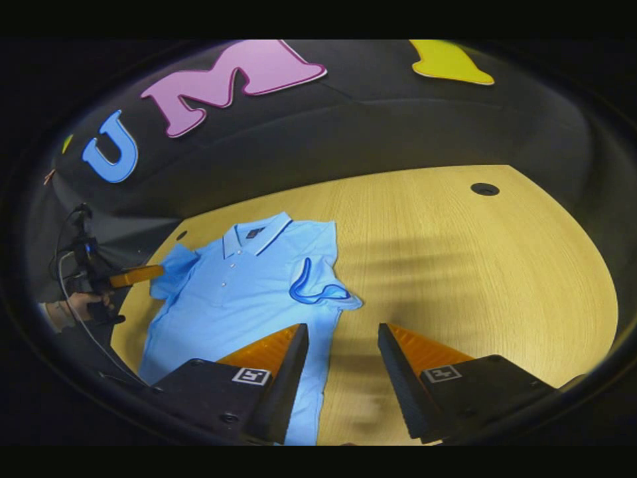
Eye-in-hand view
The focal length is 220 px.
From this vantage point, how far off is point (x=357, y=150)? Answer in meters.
0.466 meters from the camera.
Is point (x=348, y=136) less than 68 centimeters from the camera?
yep
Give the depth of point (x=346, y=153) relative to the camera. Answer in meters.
It's roughly 0.478 meters from the lens.
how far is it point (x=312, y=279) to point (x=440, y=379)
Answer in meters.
approx 0.244 meters
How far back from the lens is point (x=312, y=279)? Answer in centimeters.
Maybe 29.3 centimeters.
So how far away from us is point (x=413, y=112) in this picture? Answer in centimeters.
Somewhere near 34.3 centimeters.
